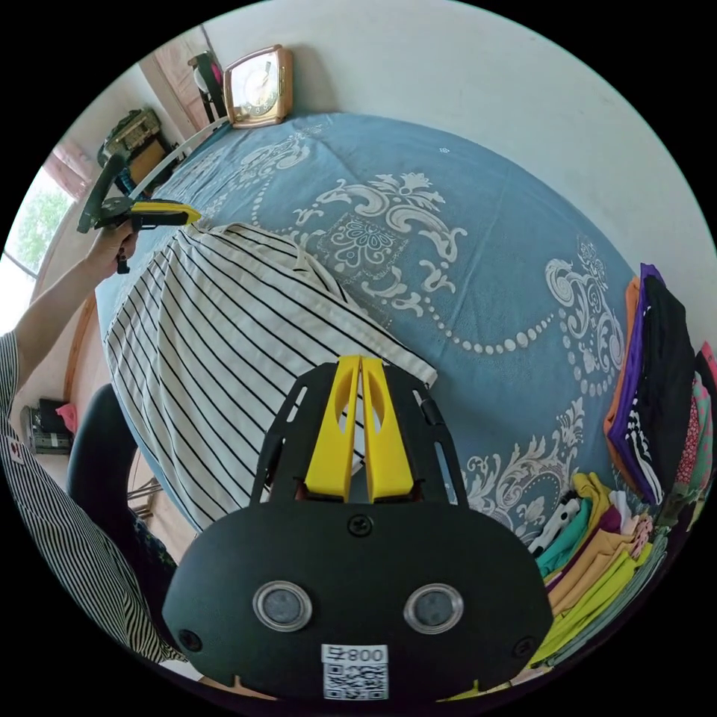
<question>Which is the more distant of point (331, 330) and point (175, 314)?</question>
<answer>point (175, 314)</answer>
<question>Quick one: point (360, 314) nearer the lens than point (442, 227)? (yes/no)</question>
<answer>yes</answer>
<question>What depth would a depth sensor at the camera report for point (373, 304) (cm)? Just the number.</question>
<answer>36</answer>
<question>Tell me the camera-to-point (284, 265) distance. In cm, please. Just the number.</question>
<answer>37</answer>
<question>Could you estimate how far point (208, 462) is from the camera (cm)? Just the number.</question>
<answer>31</answer>
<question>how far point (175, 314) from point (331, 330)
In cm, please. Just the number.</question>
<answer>43</answer>
